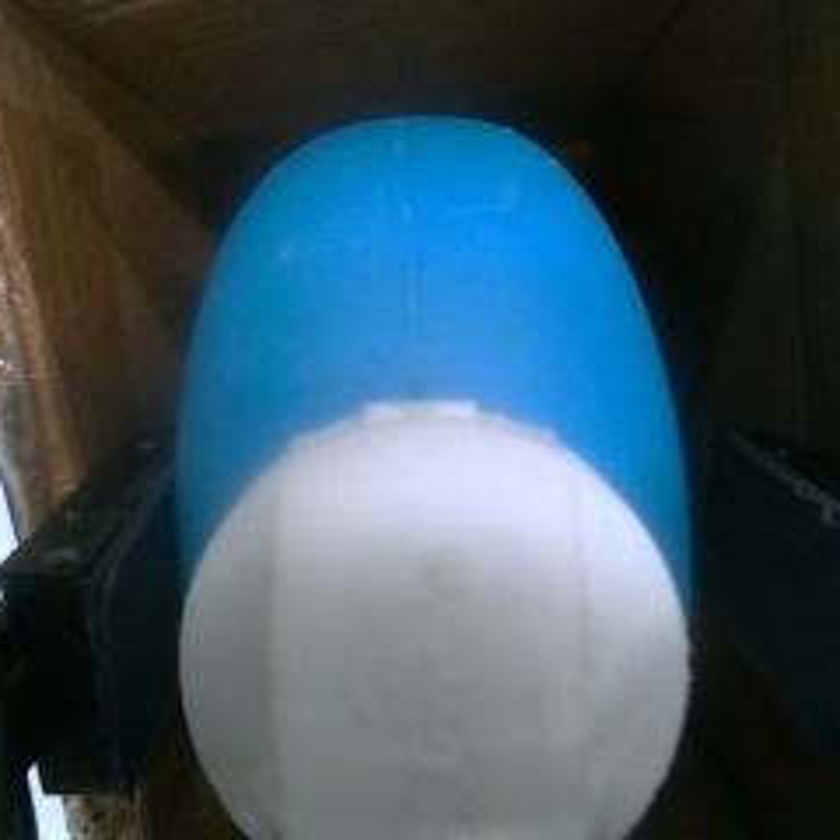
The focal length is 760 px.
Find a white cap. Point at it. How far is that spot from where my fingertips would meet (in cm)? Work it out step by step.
Where the fingertips would meet: at (450, 471), depth ≈ 11.4 cm
White cap: at (432, 645), depth ≈ 6.1 cm
Ahead = object depth - fingertip depth = 6.1 - 11.4 = -5.3 cm
Right of the fingertips ≈ -0.6 cm
Down from the fingertips ≈ 1.1 cm
Total distance = √(ahead² + right² + down²) = √((-5.3)² + (-0.6)² + 1.1²) = 5.4 cm
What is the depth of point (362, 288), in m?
0.073
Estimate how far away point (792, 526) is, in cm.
7.7
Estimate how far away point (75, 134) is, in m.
0.097
